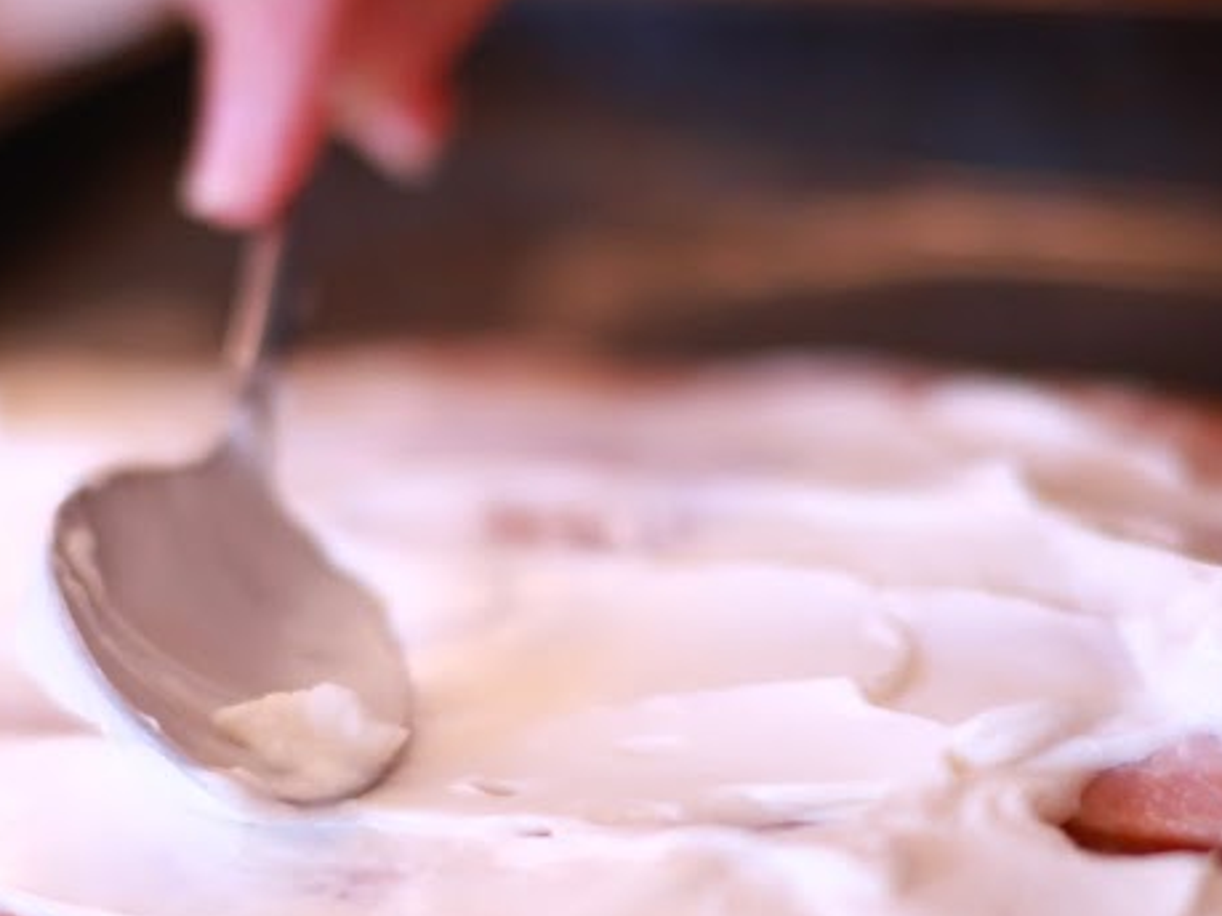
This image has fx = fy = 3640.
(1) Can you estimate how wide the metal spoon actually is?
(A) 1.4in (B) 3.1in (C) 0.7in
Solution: A
